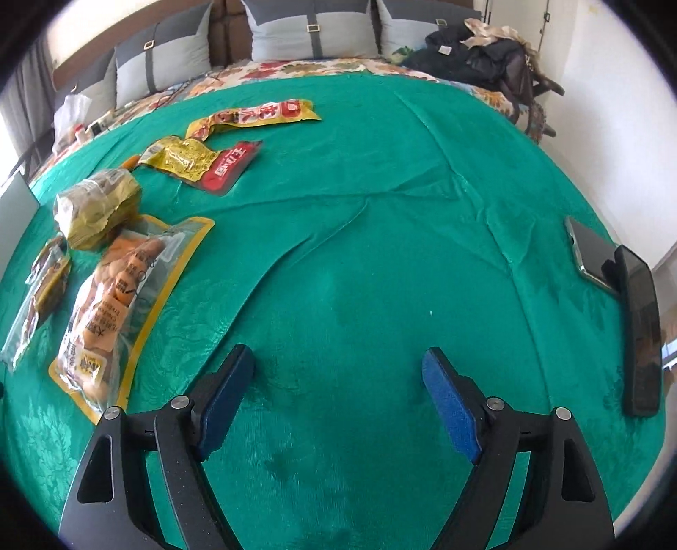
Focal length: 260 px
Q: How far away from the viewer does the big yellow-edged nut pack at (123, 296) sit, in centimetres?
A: About 11 centimetres.
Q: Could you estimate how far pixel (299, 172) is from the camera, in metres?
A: Roughly 0.20 metres.
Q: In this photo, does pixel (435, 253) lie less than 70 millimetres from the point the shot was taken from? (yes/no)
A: No.
